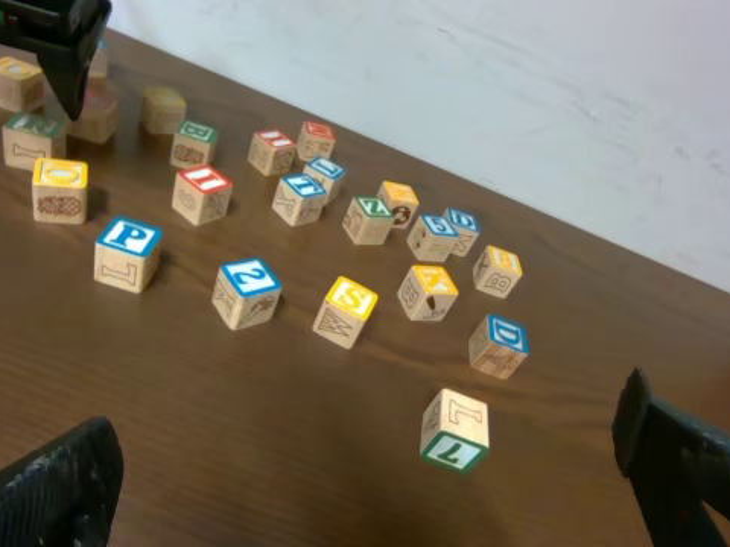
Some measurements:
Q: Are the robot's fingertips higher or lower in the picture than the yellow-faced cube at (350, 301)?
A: The robot's fingertips are lower in the picture.
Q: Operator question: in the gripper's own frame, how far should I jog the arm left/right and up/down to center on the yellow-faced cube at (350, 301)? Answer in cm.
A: Go 0.6 centimeters to the left and 7.9 centimeters down.
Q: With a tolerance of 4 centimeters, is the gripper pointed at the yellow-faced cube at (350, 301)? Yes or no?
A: No
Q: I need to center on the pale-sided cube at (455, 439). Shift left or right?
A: From what I can see, right.
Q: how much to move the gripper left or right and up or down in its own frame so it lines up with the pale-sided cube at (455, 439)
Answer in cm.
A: The alignment correction needed for the pale-sided cube at (455, 439) in the end effector's frame is 5.3 centimeters to the right and 12.5 centimeters down.
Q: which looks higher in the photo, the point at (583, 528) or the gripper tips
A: In the photo, the gripper tips appear higher than the point at (583, 528).
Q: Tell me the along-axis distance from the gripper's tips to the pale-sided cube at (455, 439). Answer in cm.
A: I'd say 13.6 centimeters.
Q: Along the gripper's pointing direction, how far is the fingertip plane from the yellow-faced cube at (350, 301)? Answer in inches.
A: Looks like 8.3 inches.
